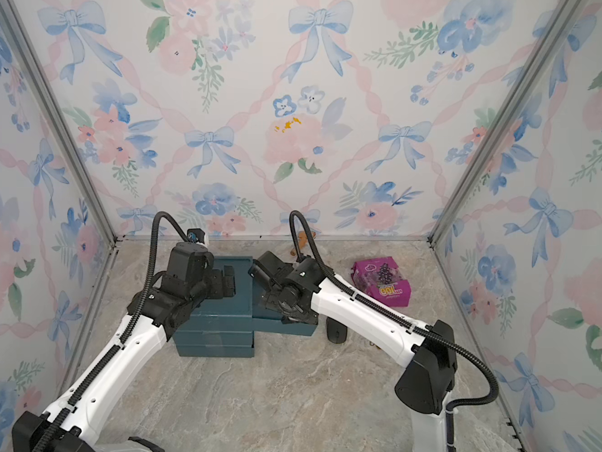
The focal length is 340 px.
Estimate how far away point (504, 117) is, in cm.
89.3
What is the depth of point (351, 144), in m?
0.99
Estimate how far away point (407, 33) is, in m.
0.79
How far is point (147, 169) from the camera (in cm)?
105.4
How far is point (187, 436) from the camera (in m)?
0.82
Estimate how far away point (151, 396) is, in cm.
87.7
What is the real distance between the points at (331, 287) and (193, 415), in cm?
51.8
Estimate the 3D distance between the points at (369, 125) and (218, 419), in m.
0.89
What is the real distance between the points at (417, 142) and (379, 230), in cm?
34.8
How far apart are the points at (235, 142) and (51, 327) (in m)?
0.73
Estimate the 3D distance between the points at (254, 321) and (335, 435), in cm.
34.8
